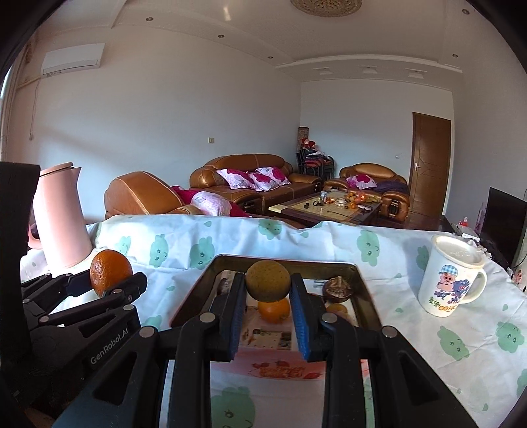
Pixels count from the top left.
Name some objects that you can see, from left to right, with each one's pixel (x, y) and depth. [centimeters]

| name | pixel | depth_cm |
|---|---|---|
| brown leather sofa | [140, 192] | 109.0 |
| rectangular metal tray | [199, 300] | 22.7 |
| brown leather sofa | [205, 177] | 246.7 |
| pink floral pillow | [210, 203] | 136.9 |
| pink floral pillow | [235, 179] | 242.9 |
| pink floral pillow | [262, 182] | 270.4 |
| pink floral pillow | [275, 173] | 311.2 |
| wooden coffee table | [302, 210] | 172.7 |
| pink floral pillow | [361, 181] | 319.9 |
| brown leather sofa | [395, 205] | 271.8 |

